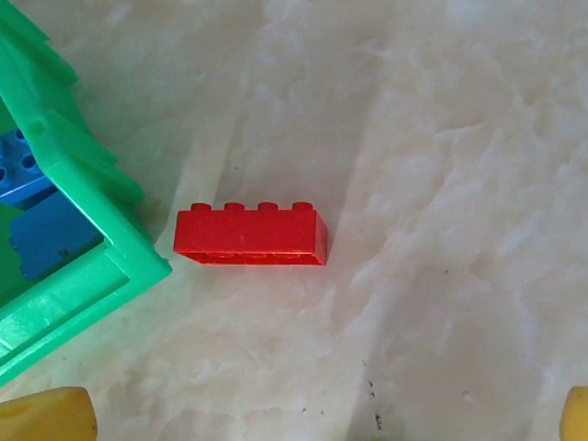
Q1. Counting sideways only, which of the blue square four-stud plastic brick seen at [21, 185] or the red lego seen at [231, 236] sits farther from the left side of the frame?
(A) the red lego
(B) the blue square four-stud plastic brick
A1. (A) the red lego

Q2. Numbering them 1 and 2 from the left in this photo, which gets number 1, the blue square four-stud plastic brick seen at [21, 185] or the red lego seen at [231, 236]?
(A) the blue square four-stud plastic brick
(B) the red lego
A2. (A) the blue square four-stud plastic brick

